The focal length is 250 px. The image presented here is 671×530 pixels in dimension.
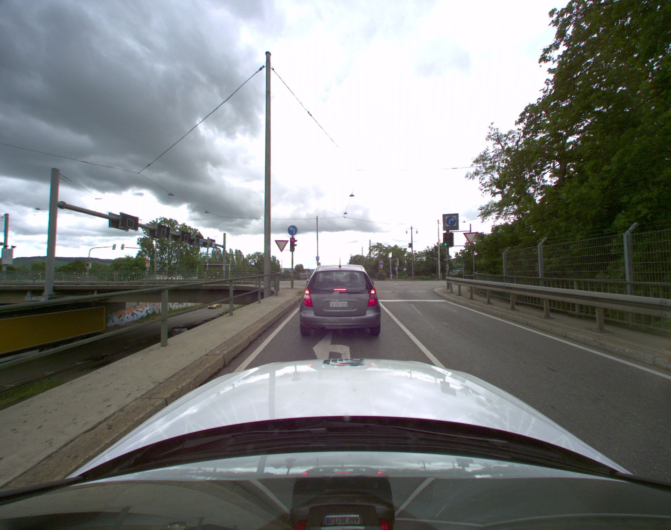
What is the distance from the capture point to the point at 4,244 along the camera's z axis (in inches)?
1510

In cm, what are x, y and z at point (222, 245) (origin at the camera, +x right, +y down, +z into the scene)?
(-1937, -293, 4122)

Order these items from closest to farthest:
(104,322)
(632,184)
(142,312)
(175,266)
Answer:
(632,184)
(104,322)
(142,312)
(175,266)

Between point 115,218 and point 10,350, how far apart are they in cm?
1379

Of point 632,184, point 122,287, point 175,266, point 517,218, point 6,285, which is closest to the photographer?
point 632,184

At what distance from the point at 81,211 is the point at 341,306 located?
23.8 meters

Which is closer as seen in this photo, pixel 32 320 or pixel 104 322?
pixel 32 320

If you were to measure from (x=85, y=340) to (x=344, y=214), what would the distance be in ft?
106

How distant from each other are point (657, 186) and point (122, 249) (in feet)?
200

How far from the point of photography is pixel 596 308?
5901 millimetres

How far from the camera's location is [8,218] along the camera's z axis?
39030mm

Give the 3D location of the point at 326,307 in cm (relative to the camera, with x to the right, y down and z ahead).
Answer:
(-28, 91, 520)

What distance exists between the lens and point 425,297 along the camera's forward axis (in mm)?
12345

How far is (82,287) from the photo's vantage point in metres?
16.9

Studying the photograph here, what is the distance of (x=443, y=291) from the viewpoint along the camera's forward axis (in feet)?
44.8

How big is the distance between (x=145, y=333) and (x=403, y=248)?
2002 inches

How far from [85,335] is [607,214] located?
4287 centimetres

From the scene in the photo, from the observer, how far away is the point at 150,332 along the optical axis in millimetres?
33068

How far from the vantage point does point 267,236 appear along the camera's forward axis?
11.8 meters

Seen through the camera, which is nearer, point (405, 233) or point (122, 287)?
point (122, 287)

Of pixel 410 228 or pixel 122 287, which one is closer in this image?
pixel 122 287

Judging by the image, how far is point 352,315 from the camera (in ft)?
16.7

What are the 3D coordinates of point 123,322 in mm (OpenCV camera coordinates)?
(-33831, 9143, 39235)
